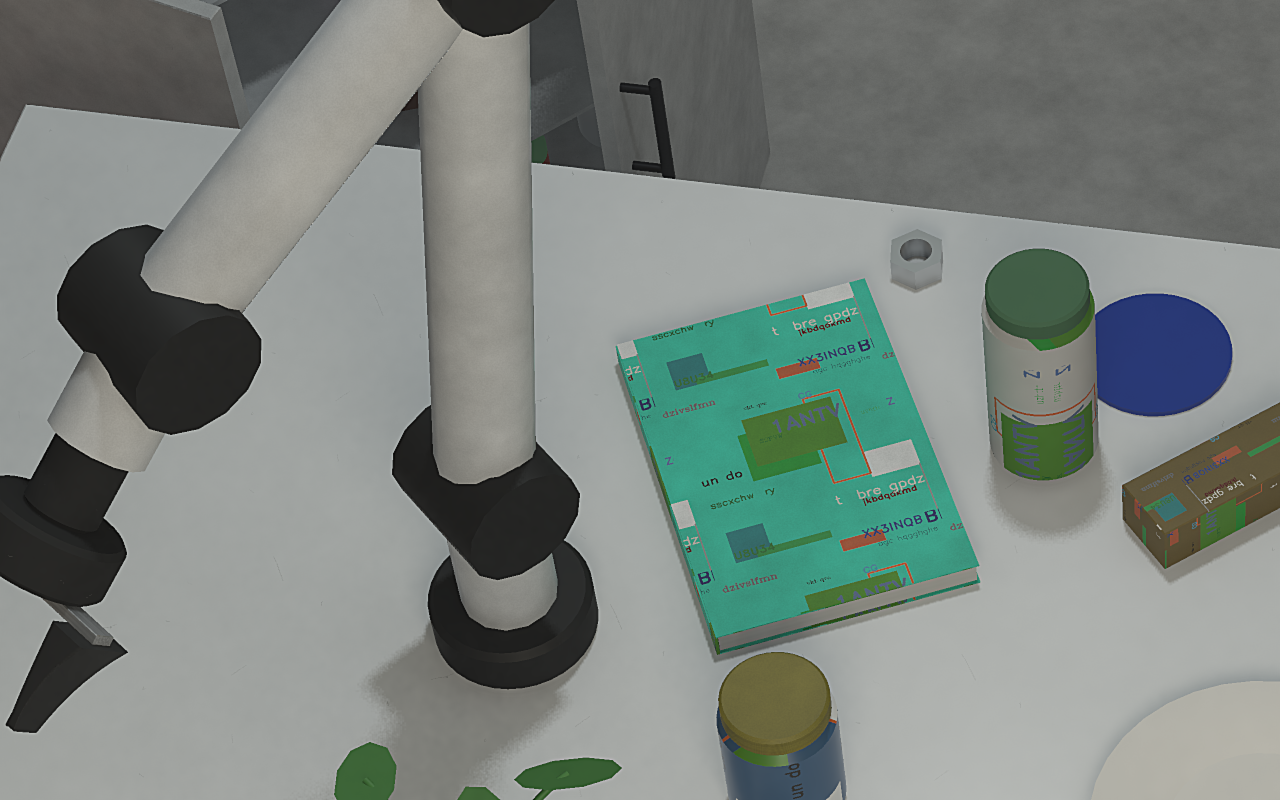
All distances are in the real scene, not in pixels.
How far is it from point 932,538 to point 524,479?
0.281m

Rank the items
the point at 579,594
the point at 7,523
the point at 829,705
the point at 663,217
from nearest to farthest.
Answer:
the point at 7,523 → the point at 829,705 → the point at 579,594 → the point at 663,217

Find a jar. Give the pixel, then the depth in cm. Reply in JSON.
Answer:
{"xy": [780, 731], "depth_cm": 219.0}

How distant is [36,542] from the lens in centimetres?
204.6

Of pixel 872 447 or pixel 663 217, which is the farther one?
pixel 663 217

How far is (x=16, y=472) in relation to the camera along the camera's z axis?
8.205ft

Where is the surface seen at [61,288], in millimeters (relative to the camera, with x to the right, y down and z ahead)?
(-301, -58, 2059)

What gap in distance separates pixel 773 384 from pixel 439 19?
0.548 meters

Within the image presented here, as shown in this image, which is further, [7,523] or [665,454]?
[665,454]

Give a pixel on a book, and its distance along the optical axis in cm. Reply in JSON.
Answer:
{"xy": [795, 466], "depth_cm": 241.4}

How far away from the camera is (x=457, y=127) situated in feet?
6.696

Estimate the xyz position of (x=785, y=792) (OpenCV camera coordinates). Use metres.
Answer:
(0.082, 0.220, 2.220)

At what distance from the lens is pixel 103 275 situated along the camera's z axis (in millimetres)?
2043

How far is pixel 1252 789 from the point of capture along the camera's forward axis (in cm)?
224.7

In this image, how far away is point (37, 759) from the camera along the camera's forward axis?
2.358 meters

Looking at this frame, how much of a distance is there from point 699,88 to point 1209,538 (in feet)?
4.069

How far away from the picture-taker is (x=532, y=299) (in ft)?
7.111

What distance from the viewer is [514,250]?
6.932ft

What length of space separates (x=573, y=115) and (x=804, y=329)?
3.924 feet
